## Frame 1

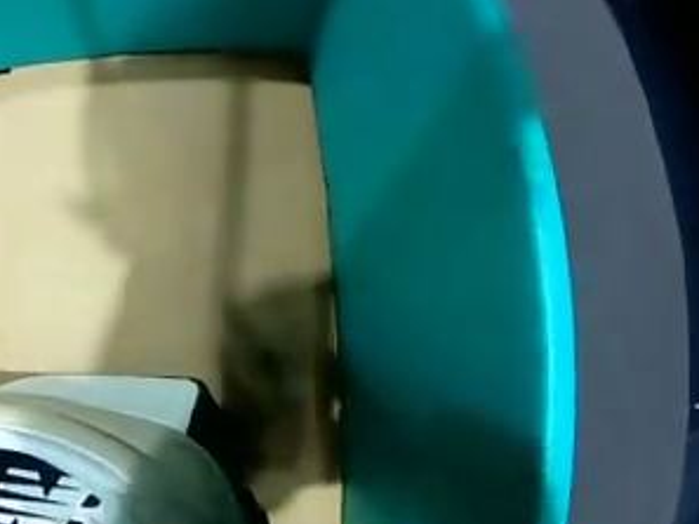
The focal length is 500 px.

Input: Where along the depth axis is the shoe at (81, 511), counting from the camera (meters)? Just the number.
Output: 0.138
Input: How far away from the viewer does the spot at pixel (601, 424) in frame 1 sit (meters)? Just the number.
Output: 0.270
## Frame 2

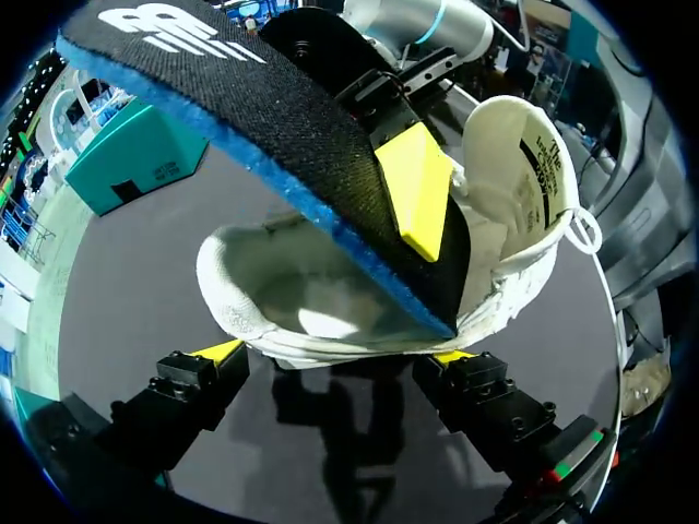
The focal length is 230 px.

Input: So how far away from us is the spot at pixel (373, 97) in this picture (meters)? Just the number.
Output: 0.094
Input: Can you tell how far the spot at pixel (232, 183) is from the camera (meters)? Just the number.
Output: 0.271
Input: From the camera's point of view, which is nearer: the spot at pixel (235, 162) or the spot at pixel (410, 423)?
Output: spot at pixel (410, 423)
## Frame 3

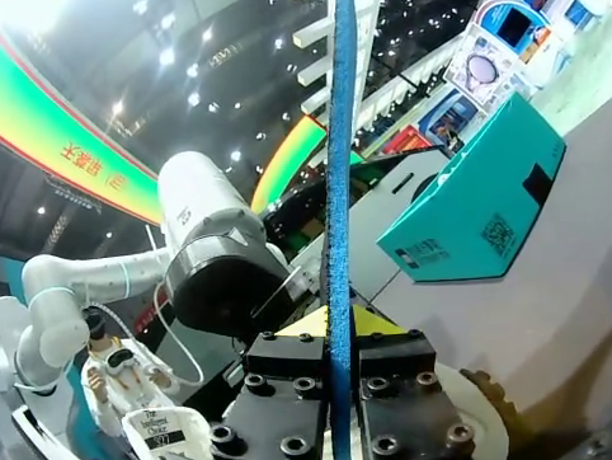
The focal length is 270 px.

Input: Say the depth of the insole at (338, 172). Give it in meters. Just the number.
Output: 0.086
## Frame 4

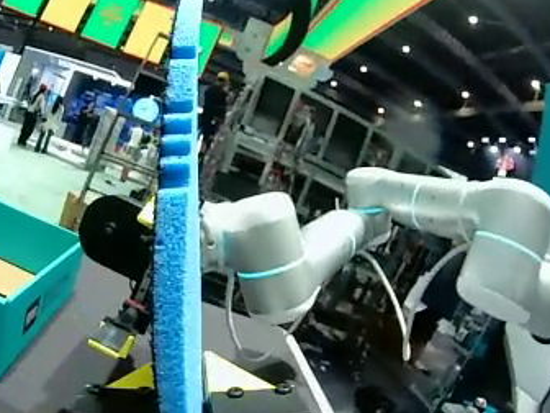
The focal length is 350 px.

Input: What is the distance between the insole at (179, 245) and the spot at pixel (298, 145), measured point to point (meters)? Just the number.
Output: 2.431
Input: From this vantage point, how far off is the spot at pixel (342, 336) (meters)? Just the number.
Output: 3.182
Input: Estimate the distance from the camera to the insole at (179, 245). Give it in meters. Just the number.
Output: 0.055
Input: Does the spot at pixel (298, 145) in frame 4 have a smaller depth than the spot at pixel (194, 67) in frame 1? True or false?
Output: False.
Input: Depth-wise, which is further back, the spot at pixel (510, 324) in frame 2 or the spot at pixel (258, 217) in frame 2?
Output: spot at pixel (258, 217) in frame 2
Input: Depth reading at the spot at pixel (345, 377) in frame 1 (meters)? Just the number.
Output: 0.212
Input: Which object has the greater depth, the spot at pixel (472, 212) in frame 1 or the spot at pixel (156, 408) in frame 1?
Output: spot at pixel (156, 408) in frame 1
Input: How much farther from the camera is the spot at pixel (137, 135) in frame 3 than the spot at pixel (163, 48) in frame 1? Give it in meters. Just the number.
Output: 4.736
